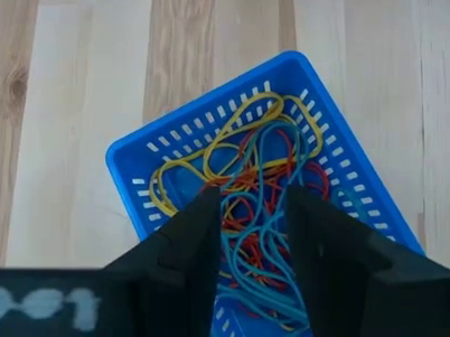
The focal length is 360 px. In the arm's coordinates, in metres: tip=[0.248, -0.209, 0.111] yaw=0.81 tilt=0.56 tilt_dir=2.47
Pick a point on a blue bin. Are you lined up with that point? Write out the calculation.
Blue bin: pixel (198, 125)
Going straight down, the gripper lands at: (252, 209)
Offset right in the image ≈ -0.028 m
Offset up in the image ≈ 0.045 m
Image right, in the arm's axes = (cos(yaw), sin(yaw)) = (cos(0.81), sin(0.81)) = (0.689, 0.724)
Image up, in the arm's axes = (-sin(yaw), cos(yaw)) = (-0.724, 0.689)
Move = offset right × image right + offset up × image up = -0.028 × (0.689, 0.724) + 0.045 × (-0.724, 0.689) = (-0.052, 0.011) m
Goal = tip + move = (0.248, -0.209) + (-0.052, 0.011) = (0.196, -0.198) m
Distance to move = √((-0.052)² + 0.011²) = 0.053 m
Lined up (within 0.02 m)? 0.053 ≥ 0.02, so no
